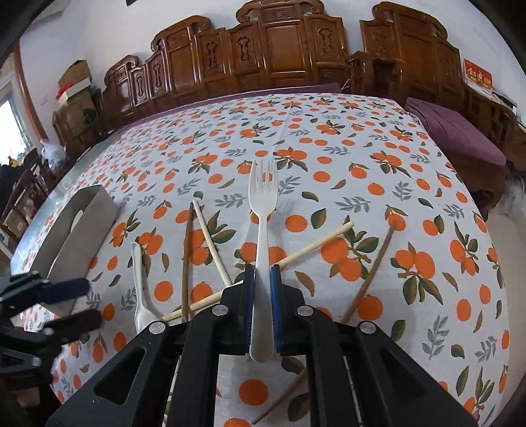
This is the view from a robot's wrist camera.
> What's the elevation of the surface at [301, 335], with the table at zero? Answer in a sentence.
Relative to the table, the height of the surface at [301, 335] is 0.068 m.
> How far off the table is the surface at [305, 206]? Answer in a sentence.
Measured up from the table, the surface at [305, 206] is at 0.000 m.
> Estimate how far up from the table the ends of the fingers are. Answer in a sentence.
To bring its tips level with the table, the hand must descend 0.032 m.
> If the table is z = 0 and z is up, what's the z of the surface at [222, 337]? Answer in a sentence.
The surface at [222, 337] is 0.075 m above the table.
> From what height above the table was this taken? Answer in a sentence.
The lens's height over the table is 0.152 m.
